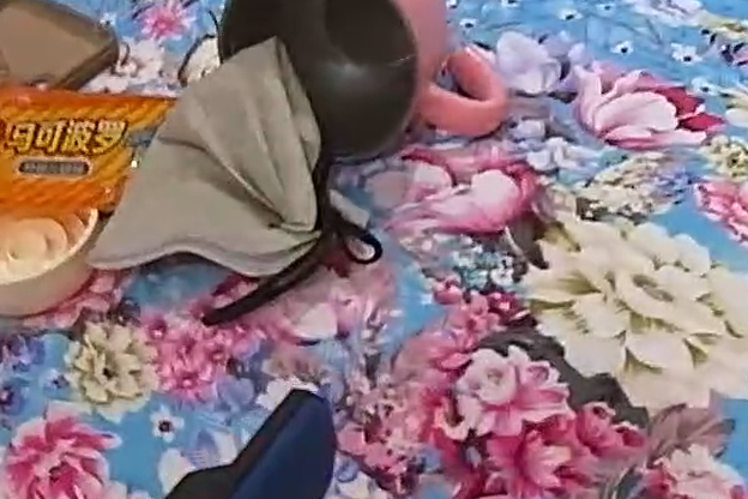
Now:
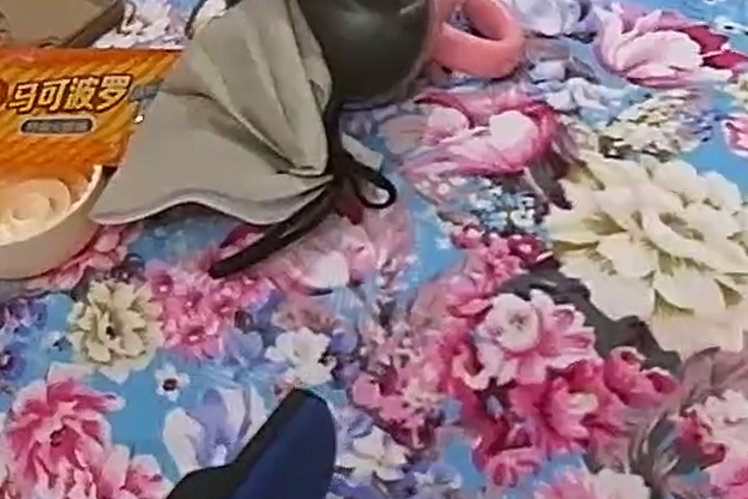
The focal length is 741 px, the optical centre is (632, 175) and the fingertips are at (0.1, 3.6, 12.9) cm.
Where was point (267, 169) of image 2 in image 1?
[259, 223]
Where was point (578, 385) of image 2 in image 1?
[552, 438]
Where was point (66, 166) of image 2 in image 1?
[63, 208]
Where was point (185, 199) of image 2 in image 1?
[179, 248]
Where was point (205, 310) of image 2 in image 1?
[199, 356]
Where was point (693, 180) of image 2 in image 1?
[665, 243]
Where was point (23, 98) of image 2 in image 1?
[21, 138]
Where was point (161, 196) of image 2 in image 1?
[156, 244]
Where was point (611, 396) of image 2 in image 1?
[583, 449]
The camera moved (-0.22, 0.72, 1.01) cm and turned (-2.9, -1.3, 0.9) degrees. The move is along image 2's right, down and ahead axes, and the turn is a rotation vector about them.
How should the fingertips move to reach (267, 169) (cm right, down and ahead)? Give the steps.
Same point in image 1: (259, 223)
Lens distortion: too large to triangulate
Depth by eye ≈ 18.7 cm
Right of the camera ≈ -10.1 cm
Down from the camera ≈ -0.2 cm
Offset = (right, down, depth) − fingertips = (-10.1, -0.2, 18.7) − (0.1, 3.6, 12.9) = (-10.2, -3.8, 5.8) cm
Would the fingertips close on that exact spot? no
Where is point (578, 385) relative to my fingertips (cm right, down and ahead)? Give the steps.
Same point in image 1: (552, 438)
Lens distortion: too large to triangulate
Depth by eye ≈ 16.1 cm
Right of the camera = (x − centre x) × depth ÷ focal length = (578 − 632) × 16.1 ÷ 741 = -1.2 cm
Down from the camera = (y − centre y) × depth ÷ focal length = (385 − 175) × 16.1 ÷ 741 = 4.6 cm
Offset = (right, down, depth) − fingertips = (-1.2, 4.6, 16.1) − (0.1, 3.6, 12.9) = (-1.3, 1.0, 3.2) cm
Would the fingertips close on that exact spot? no
